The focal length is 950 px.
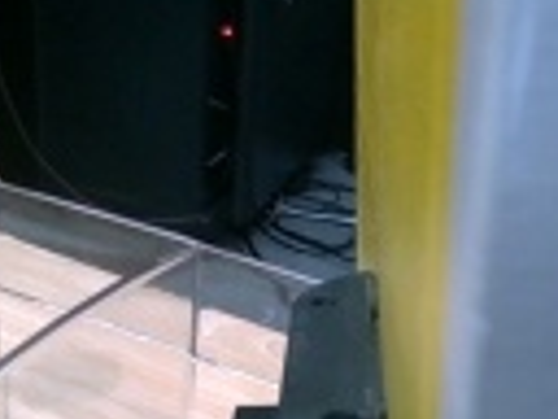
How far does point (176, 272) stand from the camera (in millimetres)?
270

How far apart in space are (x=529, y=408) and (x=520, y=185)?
0.01 m

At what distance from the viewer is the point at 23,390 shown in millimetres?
229

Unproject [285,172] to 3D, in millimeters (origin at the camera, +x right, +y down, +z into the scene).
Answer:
(17, -71, 1905)

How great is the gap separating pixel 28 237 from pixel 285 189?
64.65 inches

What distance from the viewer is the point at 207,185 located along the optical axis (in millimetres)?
1754

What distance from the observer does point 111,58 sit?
1595mm

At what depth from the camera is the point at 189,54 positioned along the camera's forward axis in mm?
1624

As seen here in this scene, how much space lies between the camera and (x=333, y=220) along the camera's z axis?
6.302ft

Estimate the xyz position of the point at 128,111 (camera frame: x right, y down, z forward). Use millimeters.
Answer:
(-248, -162, 1643)

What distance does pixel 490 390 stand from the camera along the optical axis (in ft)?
0.14

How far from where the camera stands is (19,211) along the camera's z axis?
1.009 feet

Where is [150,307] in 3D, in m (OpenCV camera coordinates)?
(-0.036, 0.028, 0.270)

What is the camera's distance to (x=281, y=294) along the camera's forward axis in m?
0.27

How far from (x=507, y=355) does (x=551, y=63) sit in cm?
1.3

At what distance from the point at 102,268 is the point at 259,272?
0.192ft
